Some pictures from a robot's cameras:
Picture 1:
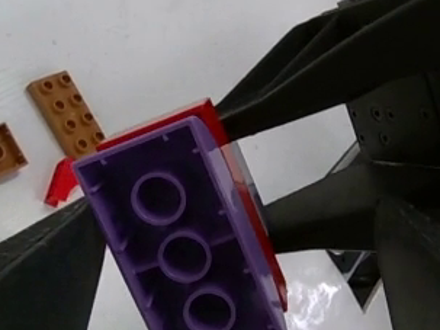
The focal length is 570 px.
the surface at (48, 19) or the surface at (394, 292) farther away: the surface at (48, 19)
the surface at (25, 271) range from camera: 0.10 metres
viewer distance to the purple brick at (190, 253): 0.14 metres
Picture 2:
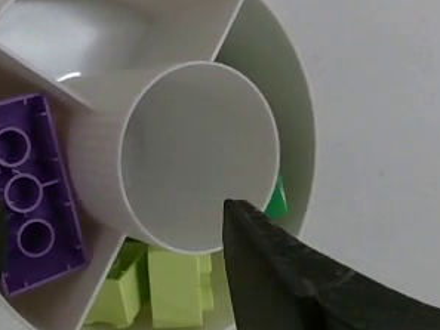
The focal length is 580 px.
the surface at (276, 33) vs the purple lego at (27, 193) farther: the surface at (276, 33)
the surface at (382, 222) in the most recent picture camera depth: 0.43 metres
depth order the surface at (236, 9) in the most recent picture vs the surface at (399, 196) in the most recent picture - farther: the surface at (399, 196) in the most recent picture
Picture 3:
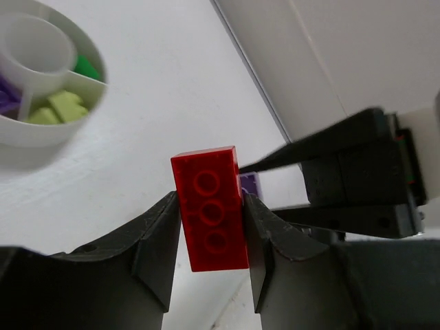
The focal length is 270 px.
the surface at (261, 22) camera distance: 0.71 metres
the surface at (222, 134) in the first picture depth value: 0.17 metres
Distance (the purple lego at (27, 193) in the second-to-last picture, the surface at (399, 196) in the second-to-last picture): 0.31 metres
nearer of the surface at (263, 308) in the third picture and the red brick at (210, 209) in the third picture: the surface at (263, 308) in the third picture
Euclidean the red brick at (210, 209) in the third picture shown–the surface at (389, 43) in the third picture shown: 0.64 metres
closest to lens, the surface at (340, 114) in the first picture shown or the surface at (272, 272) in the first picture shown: the surface at (272, 272) in the first picture shown
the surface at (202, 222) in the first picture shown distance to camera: 0.14 metres
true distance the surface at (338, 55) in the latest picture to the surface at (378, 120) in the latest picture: 0.57 metres
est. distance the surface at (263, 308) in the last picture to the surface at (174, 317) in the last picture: 0.38 metres
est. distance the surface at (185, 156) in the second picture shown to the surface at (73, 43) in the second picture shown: 0.09 metres
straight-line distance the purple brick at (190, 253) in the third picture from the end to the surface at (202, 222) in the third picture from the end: 0.01 metres
